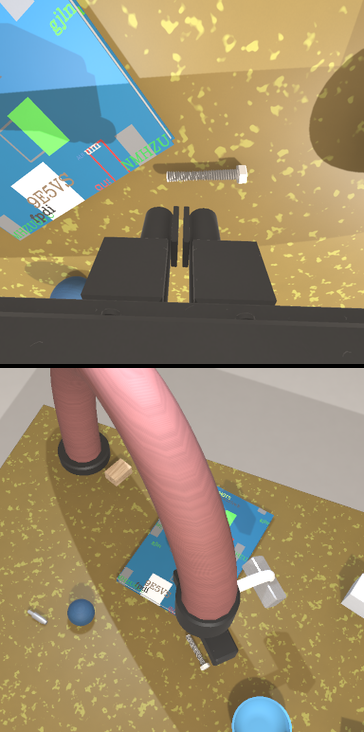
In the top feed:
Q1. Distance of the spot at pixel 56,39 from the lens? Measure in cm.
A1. Roughly 11.4 centimeters.

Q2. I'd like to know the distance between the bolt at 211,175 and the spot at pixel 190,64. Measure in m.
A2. Just about 0.070 meters.

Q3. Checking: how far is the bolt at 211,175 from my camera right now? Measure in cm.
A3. 15.7 centimeters.

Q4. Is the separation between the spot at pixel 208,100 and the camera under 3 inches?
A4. No

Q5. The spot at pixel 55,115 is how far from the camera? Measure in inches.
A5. Roughly 5.3 inches.

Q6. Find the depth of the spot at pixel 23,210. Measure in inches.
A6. Depth: 6.9 inches.

